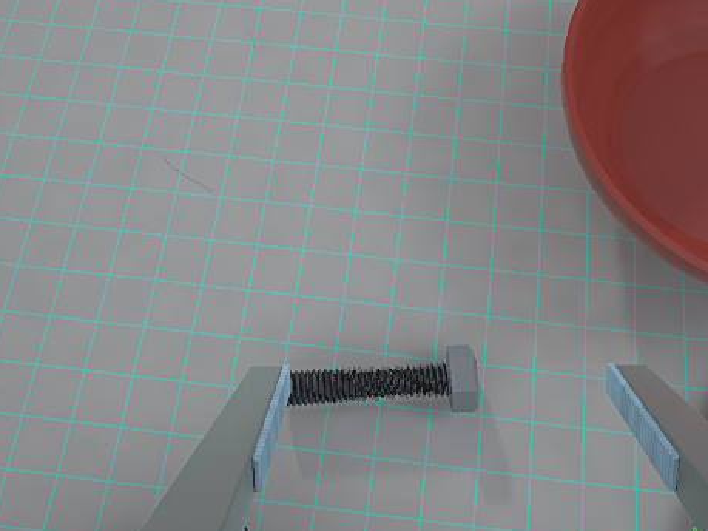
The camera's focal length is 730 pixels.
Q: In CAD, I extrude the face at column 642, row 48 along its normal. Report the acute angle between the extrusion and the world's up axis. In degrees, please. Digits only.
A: 43
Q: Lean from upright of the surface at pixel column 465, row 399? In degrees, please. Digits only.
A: 31
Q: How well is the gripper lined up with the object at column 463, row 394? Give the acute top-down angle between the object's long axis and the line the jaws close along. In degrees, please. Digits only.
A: 3
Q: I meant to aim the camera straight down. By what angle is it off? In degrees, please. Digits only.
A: 17
